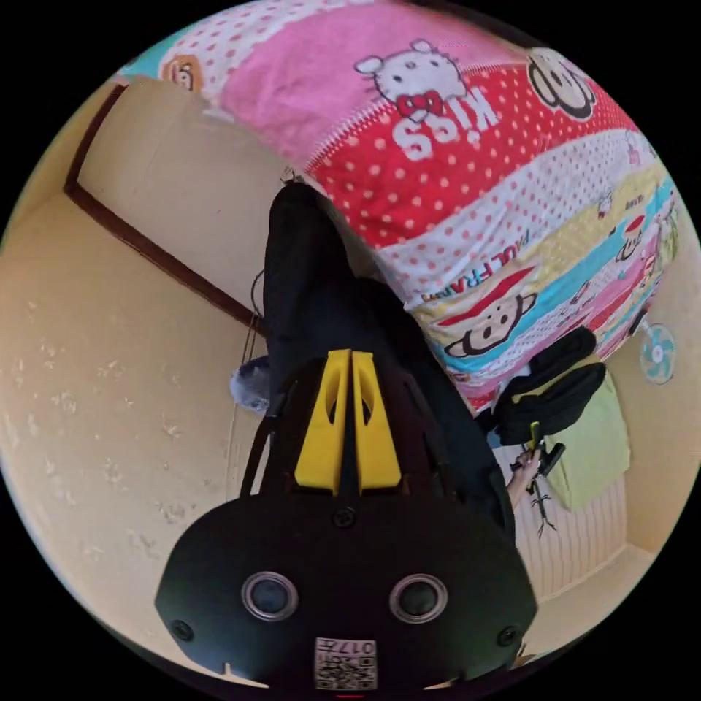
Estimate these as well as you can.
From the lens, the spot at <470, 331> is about 30.0 cm away.
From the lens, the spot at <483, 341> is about 31.6 cm away.
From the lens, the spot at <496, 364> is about 37.3 cm away.
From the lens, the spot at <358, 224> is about 20.5 cm away.
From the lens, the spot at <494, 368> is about 38.5 cm away.
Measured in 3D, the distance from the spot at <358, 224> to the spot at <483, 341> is 27.2 cm.
